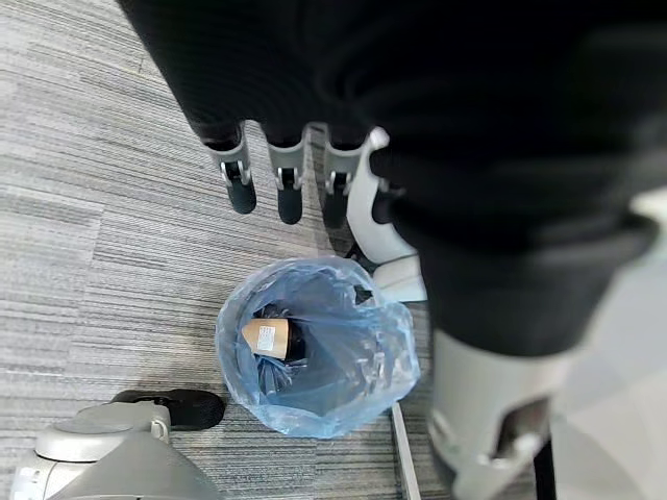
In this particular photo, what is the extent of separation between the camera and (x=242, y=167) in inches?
6.33

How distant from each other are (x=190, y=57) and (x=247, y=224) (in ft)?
2.158

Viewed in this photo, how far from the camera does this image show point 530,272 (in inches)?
2.04

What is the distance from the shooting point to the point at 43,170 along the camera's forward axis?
591 millimetres

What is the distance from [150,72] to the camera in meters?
0.709

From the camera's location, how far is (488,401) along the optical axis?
0.232ft

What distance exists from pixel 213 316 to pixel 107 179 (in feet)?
1.073

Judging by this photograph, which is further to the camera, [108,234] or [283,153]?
[108,234]

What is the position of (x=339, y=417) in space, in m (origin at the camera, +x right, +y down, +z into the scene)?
(-0.002, 0.201, 0.441)

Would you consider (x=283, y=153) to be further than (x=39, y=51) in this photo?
No

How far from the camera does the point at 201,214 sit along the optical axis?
0.678 meters

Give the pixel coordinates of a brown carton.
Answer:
(268, 335)

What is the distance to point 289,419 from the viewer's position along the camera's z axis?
16.70 inches

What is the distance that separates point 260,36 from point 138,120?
770 millimetres

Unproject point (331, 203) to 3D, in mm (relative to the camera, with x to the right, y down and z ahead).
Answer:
(-5, -37, 185)

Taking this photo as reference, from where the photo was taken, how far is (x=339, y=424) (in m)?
0.434
